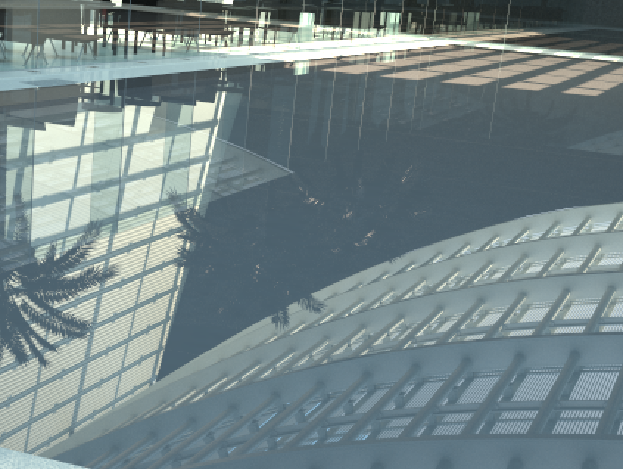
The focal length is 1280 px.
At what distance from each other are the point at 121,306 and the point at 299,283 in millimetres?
1229

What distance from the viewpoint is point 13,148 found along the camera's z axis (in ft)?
36.3

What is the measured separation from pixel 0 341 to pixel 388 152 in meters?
8.01

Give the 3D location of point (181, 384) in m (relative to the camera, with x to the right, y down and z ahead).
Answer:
(-0.53, 0.61, 5.24)

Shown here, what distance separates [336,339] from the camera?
6146mm

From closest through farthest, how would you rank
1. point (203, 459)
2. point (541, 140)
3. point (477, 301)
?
point (203, 459), point (477, 301), point (541, 140)

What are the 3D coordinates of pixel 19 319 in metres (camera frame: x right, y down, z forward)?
(-1.36, 0.39, 5.93)

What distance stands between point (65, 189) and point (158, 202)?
0.72 m

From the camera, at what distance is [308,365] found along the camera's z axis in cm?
569

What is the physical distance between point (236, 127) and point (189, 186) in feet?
13.3

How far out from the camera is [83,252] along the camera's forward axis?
7.42m

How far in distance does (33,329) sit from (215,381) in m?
1.00

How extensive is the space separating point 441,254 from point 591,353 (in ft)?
7.05

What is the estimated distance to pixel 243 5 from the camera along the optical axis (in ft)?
82.4

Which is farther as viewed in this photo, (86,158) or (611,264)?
(86,158)

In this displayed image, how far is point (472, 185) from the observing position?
37.9 feet

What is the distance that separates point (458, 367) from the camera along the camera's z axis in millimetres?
5895

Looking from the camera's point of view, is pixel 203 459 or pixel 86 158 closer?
pixel 203 459

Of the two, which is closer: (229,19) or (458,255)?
(458,255)

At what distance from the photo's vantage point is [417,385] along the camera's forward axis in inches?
219

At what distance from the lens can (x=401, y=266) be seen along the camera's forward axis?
794cm

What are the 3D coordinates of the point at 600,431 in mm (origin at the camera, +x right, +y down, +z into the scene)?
(1165, 797, 5210)

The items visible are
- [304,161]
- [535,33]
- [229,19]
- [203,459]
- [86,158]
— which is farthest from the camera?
[535,33]
